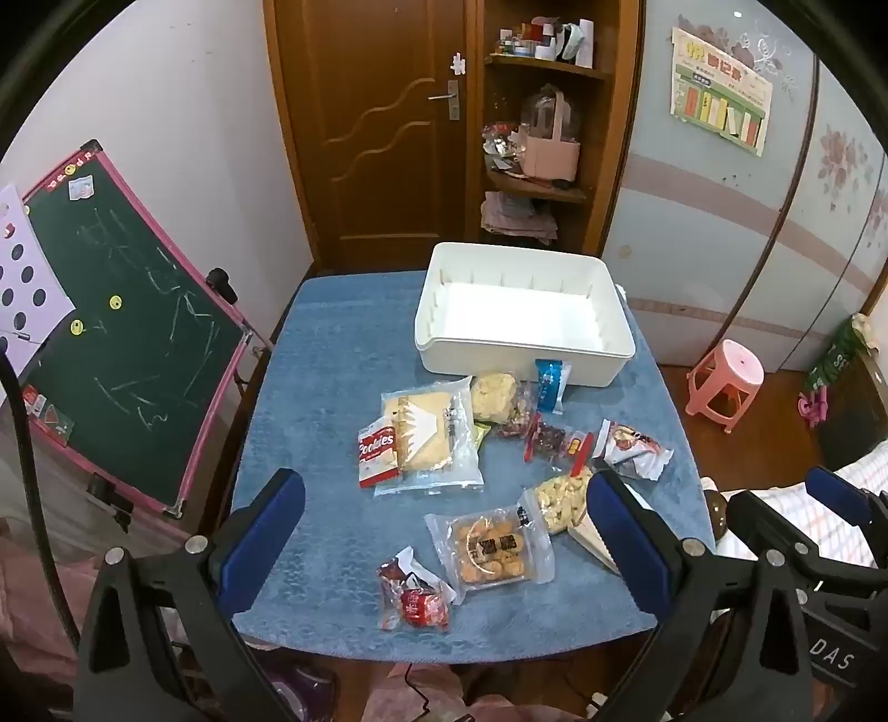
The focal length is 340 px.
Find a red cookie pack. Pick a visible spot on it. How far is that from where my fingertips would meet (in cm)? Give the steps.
Where the fingertips would meet: pixel (440, 465), depth ≈ 13.1 cm
Red cookie pack: pixel (378, 453), depth ≈ 39.9 cm
Forward = object depth − fingertip depth = 39.9 − 13.1 = 26.8 cm
Right of the fingertips ≈ -7.6 cm
Down from the fingertips ≈ 5.7 cm
Total distance = √(forward² + right² + down²) = √(26.8² + (-7.6)² + 5.7²) = 28.4 cm
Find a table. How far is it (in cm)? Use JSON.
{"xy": [311, 389], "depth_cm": 50.0}
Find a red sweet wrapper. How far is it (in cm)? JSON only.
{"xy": [414, 597], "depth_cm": 30.0}
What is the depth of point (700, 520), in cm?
34.5
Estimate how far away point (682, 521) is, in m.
0.349
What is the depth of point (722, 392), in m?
1.237
